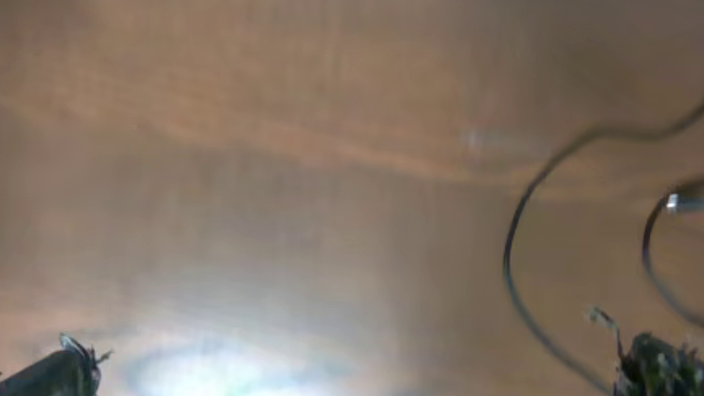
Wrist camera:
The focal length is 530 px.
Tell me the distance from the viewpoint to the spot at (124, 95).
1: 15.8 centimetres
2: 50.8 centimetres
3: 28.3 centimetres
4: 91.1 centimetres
2
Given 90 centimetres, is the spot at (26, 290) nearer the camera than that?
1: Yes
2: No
1
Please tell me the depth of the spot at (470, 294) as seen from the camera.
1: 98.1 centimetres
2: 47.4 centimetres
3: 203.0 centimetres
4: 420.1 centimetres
2
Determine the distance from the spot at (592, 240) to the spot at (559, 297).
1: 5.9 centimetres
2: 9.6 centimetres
1
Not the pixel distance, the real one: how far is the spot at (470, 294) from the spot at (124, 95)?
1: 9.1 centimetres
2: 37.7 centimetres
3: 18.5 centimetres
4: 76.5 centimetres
2
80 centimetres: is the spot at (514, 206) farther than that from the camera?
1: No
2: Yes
1
